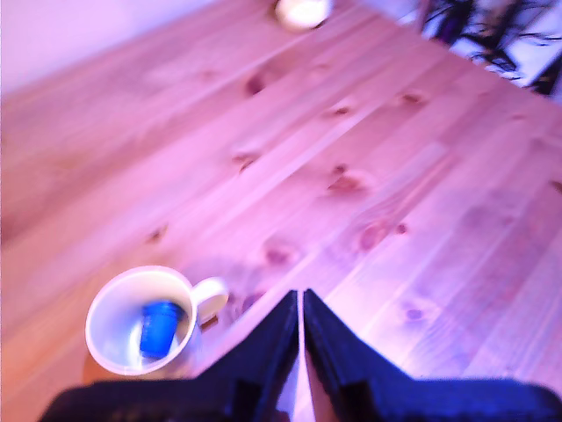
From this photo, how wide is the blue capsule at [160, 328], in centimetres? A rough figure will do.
Maybe 3 centimetres.

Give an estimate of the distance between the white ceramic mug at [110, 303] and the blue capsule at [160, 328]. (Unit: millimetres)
I get 48 millimetres.

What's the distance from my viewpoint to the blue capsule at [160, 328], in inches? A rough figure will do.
Approximately 14 inches.

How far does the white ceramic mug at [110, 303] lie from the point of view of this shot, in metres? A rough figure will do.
Roughly 0.33 metres.

